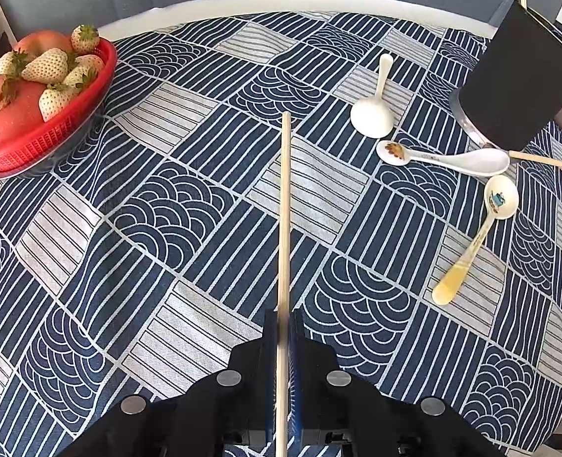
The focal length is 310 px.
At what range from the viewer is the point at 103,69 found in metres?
0.203

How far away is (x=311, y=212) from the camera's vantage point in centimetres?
22.5

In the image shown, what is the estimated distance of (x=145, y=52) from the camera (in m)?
0.298

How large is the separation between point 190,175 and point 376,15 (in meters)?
0.401

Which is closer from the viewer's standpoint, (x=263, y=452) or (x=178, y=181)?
(x=263, y=452)

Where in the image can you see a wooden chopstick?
(285, 198)

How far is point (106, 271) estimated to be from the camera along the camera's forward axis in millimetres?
190

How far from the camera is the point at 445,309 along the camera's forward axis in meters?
0.201

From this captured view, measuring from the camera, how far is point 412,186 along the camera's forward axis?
24.4 centimetres

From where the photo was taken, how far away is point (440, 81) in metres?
0.324

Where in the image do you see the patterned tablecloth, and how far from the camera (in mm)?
(182, 228), 211 mm

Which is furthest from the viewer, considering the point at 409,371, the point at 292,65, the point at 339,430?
the point at 292,65

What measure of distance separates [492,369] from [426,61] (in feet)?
1.239

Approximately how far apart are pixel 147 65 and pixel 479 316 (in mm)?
411

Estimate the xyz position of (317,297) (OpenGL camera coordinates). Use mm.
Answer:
(25, -45, -198)

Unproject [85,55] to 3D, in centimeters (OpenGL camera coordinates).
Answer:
(-17.4, 15.8, -20.1)

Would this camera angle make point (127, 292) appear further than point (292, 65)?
No

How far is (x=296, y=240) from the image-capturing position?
0.699 feet

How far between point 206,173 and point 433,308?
20.1 centimetres
